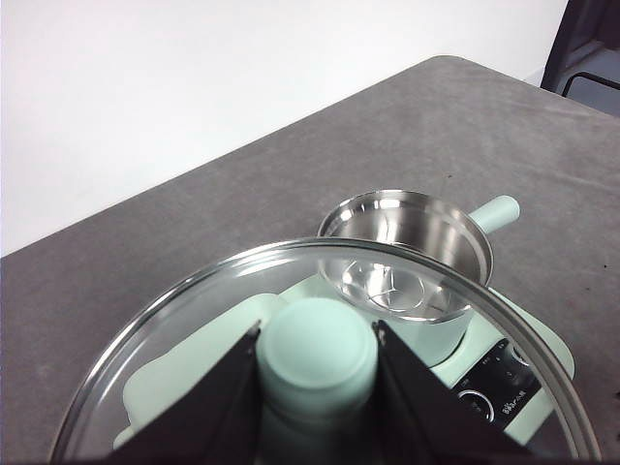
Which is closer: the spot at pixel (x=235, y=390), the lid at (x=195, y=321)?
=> spot at pixel (x=235, y=390)
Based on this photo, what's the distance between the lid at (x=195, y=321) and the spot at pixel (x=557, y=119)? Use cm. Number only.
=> 84.6
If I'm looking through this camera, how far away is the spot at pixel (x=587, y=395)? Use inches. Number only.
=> 17.6
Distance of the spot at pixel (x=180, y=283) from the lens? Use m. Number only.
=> 0.170
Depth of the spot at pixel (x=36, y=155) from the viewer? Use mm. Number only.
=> 546
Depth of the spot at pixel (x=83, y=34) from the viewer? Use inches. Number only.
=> 20.1
